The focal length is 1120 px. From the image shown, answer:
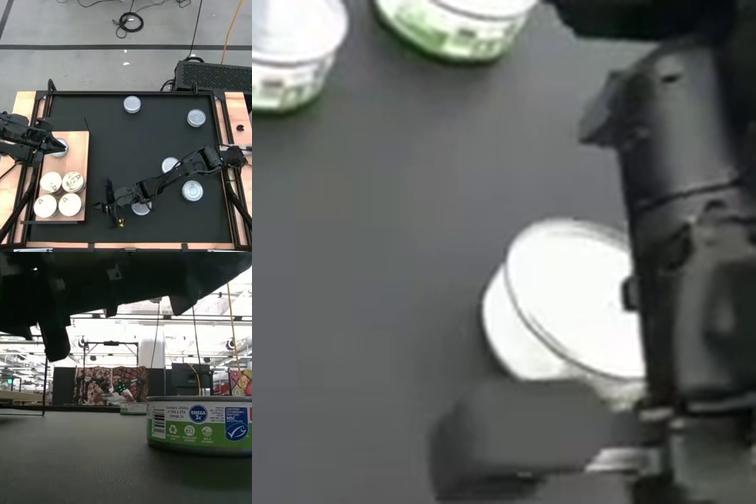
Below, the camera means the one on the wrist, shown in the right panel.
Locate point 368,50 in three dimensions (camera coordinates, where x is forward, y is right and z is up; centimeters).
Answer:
(60.9, -7.4, 10.6)

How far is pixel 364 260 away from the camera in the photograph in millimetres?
503

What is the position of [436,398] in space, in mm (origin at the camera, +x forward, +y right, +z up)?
(467, -29, -61)

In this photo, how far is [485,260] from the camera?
21.03 inches

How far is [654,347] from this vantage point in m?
0.35

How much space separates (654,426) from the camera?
33.3 centimetres

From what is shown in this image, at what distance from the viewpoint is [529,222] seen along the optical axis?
566 millimetres

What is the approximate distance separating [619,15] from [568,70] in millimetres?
299

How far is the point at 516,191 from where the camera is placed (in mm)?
577

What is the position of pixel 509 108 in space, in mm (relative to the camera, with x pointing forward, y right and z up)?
(622, 0, 74)

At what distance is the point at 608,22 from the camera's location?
0.38m

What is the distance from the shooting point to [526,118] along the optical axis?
0.62 m

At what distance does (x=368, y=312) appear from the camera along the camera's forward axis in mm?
483
